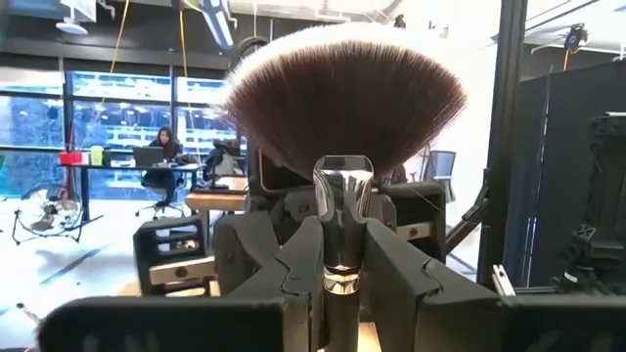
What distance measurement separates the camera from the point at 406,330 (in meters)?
0.07

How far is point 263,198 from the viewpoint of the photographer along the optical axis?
8.41 inches

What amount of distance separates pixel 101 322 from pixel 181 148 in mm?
4304

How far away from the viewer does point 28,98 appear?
3.93 meters

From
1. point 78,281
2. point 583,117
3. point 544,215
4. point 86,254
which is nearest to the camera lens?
point 583,117

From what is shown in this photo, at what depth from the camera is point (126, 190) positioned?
3952 millimetres

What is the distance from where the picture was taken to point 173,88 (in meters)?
4.21

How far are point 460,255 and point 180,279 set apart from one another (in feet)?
11.69

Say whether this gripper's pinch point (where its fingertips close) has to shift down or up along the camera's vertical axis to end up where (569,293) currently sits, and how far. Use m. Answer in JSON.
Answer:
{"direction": "down", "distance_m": 0.233}

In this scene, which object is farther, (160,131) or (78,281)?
(160,131)

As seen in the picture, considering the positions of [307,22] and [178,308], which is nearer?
[178,308]

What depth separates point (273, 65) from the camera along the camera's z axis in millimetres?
116

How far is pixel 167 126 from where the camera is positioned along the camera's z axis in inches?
164.51

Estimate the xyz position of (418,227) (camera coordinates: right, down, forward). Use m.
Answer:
(0.069, 0.032, 0.212)

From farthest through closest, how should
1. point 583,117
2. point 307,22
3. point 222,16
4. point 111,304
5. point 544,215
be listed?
point 307,22, point 222,16, point 544,215, point 583,117, point 111,304

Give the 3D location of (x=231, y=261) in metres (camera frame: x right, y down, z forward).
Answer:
(-0.043, 0.042, 0.162)

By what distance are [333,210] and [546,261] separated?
275.7 cm

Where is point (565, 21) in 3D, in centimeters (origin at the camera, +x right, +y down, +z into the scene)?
(307.0, -193.4, 383.4)

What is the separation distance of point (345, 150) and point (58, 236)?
14.245 ft

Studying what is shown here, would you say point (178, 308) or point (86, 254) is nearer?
point (178, 308)

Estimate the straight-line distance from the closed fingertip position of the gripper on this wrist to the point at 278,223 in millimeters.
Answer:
88

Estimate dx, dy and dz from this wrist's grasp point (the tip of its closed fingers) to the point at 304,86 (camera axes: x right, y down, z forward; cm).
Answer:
(-1.4, -5.3, 0.7)

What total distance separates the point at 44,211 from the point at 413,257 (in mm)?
4324

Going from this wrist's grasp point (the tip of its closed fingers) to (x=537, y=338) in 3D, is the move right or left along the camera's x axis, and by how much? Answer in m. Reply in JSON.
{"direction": "right", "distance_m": 0.016}

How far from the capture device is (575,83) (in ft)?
6.85

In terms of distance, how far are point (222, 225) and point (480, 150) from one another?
4036 mm

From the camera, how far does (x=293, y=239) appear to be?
0.09m
